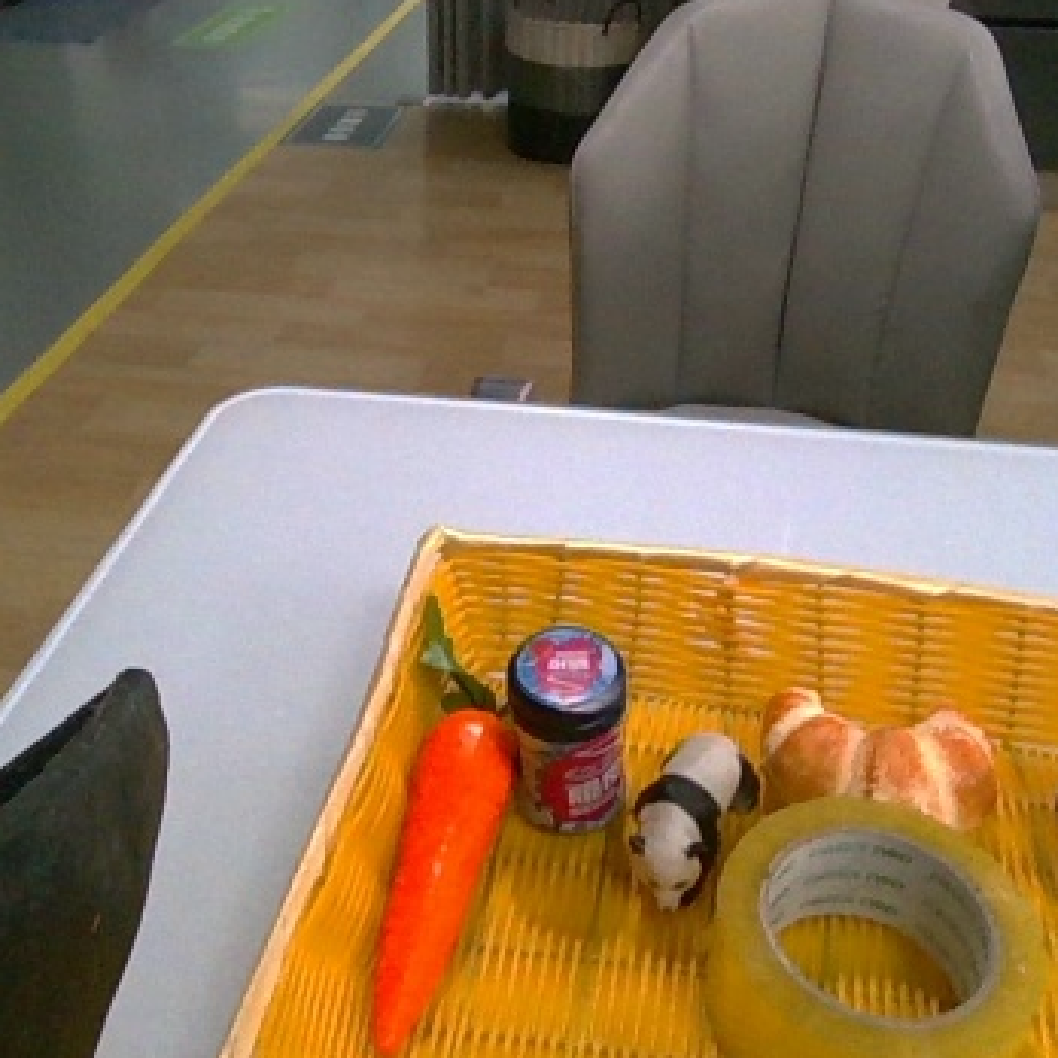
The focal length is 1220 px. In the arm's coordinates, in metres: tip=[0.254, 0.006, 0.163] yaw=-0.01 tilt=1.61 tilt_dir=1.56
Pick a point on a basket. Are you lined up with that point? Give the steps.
Basket: at (563, 1056)
Where the gripper would land, going straight down: below the picture
Offset right in the picture ≈ 0.013 m
Offset up in the picture ≈ 0.199 m
Picture right, in the arm's axes = (cos(yaw), sin(yaw)) = (cos(-0.01), sin(-0.01)) = (1.000, -0.010)
Picture up, in the arm's axes = (-sin(yaw), cos(yaw)) = (0.010, 1.000)
Move = offset right × picture right + offset up × picture up = 0.013 × (1.000, -0.010) + 0.199 × (0.010, 1.000) = (0.015, 0.199) m
Target = tip + move = (0.254, 0.006) + (0.015, 0.199) = (0.269, 0.205) m
Length of the move = √(0.015² + 0.199²) = 0.200 m
Lined up (within 0.02 m)? 0.200 ≥ 0.02, so no
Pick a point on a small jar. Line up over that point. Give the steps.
Small jar: at (570, 676)
Where the gripper would land, going straight down: below the picture
Offset right in the picture ≈ 0.014 m
Offset up in the picture ≈ 0.297 m
Picture right, in the arm's axes = (cos(yaw), sin(yaw)) = (cos(-0.01), sin(-0.01)) = (1.000, -0.010)
Picture up, in the arm's axes = (-sin(yaw), cos(yaw)) = (0.010, 1.000)
Move = offset right × picture right + offset up × picture up = 0.014 × (1.000, -0.010) + 0.297 × (0.010, 1.000) = (0.017, 0.297) m
Target = tip + move = (0.254, 0.006) + (0.017, 0.297) = (0.271, 0.303) m
Length of the move = √(0.017² + 0.297²) = 0.297 m
Lined up to begin with (within 0.02 m)? 0.297 ≥ 0.02, so no
